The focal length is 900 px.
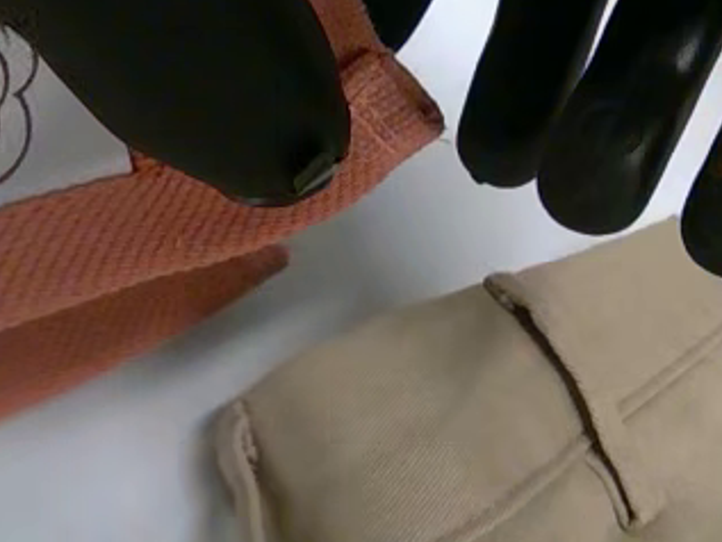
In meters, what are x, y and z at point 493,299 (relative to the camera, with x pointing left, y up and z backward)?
(-0.025, -0.005, -0.169)

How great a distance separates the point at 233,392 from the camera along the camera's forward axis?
0.18m

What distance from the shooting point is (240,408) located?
14.6cm

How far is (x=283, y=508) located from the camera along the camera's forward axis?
0.14 metres

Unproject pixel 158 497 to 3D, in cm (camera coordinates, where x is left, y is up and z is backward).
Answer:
(3.4, -3.9, -15.9)

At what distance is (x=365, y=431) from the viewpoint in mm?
140

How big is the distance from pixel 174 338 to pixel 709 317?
5.38 inches

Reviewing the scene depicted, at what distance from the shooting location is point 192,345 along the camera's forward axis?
174mm

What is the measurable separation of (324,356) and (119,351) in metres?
0.04

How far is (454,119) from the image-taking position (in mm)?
262

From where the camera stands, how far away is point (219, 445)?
153 mm

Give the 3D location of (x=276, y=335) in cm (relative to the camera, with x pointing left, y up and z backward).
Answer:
(1.7, -1.3, -18.9)

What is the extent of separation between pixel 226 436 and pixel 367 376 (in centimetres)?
2.5

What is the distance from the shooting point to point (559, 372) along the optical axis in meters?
0.17

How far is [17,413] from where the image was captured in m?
0.15

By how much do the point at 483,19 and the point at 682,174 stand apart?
0.14 metres

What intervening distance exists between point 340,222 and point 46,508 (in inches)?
3.68

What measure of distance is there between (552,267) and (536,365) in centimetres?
3.1
